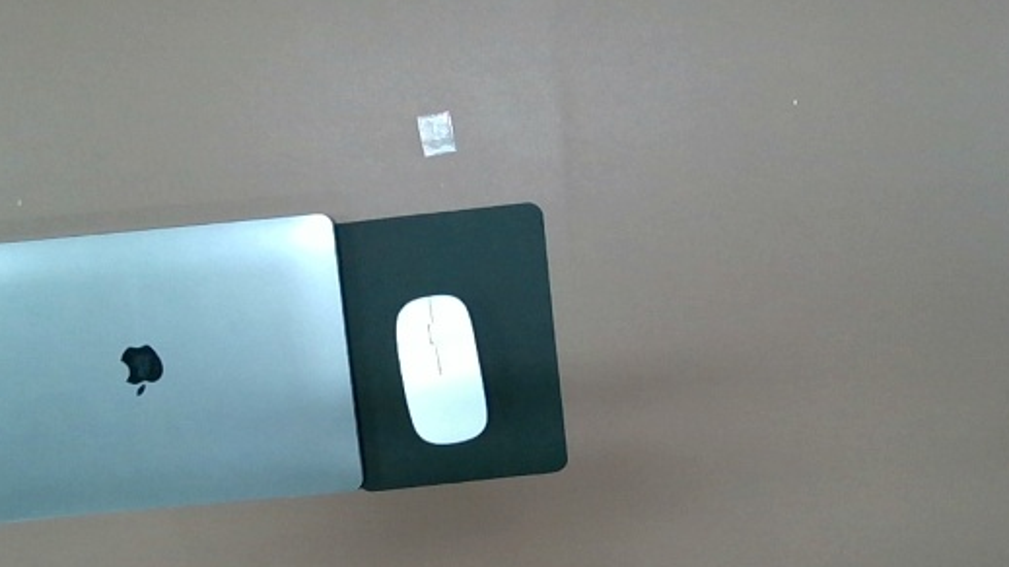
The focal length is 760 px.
4 inches wide hole, the white mouse at (436,342) pass or not
Return a boolean.
Answer:
True
Let me know the length of the white mouse at (436,342). I need it in inches. No need to be exact.
Answer:
4 inches
From where this photo was taken, how far away is the small white scrap at (436,129)? I need it in inches. No need to be exact.
Answer:
22 inches
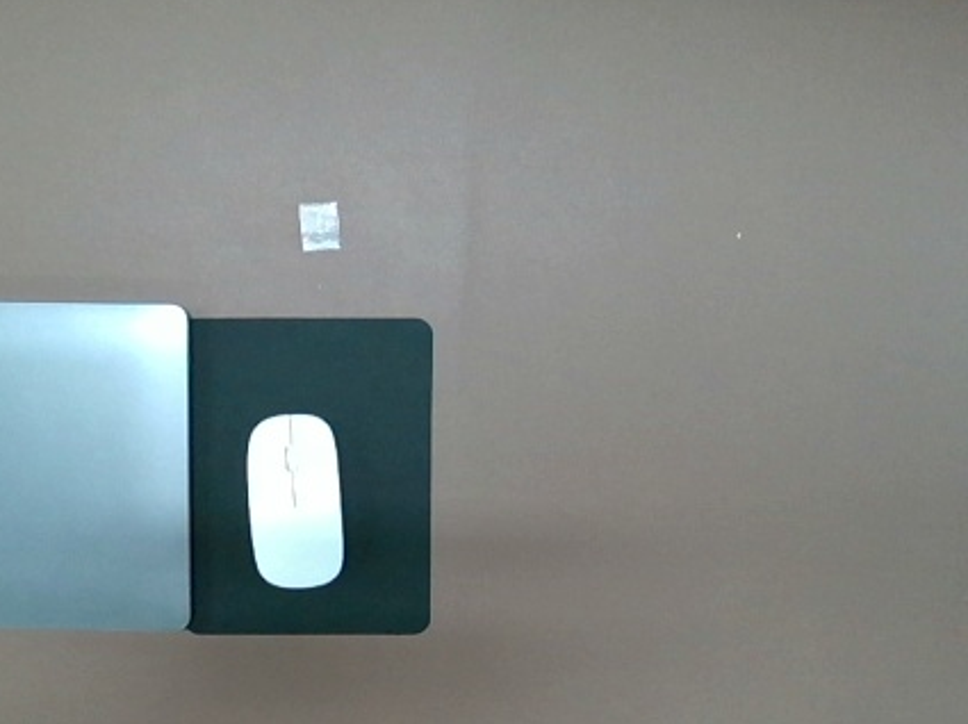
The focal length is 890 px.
From where this photo was taken, how far away is the small white scrap at (315,215)? I need it in inches. No need to be exact.
Answer:
22 inches
